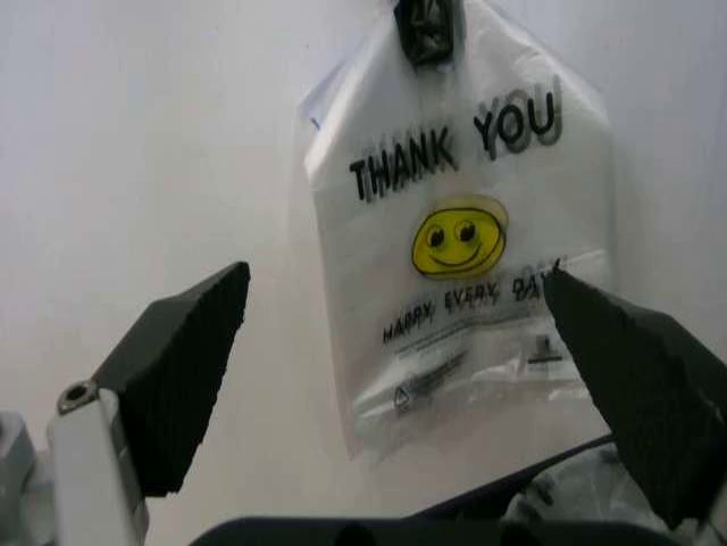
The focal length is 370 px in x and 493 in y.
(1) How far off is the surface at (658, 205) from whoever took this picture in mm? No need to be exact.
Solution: Somewhere near 505 mm.
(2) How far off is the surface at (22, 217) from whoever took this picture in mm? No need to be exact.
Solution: Somewhere near 380 mm.
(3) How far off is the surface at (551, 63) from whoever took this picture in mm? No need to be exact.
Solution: Somewhere near 371 mm.
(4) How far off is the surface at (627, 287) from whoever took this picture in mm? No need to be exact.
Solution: Somewhere near 526 mm.
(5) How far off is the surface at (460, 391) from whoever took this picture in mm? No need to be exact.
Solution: Somewhere near 465 mm.
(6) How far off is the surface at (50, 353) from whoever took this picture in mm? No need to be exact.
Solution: Somewhere near 416 mm.
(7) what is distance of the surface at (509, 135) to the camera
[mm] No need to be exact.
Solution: Around 397 mm.
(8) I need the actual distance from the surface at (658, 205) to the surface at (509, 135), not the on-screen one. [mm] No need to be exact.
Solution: 274 mm
